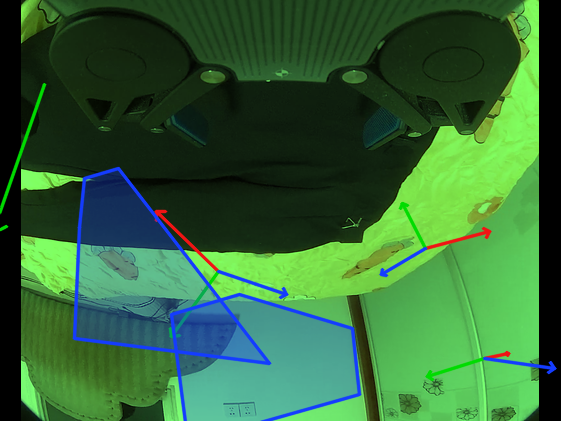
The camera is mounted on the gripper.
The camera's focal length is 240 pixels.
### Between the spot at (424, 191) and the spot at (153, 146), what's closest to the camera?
spot at (153, 146)

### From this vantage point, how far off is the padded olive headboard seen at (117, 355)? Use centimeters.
94.9

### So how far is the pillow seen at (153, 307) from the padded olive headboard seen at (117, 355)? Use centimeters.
50.9

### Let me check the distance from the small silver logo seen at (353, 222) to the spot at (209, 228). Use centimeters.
22.2

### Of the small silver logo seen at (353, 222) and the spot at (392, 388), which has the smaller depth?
small silver logo seen at (353, 222)

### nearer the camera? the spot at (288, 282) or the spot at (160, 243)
spot at (160, 243)

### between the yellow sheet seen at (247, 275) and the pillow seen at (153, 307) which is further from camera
pillow

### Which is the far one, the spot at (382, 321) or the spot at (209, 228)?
spot at (382, 321)

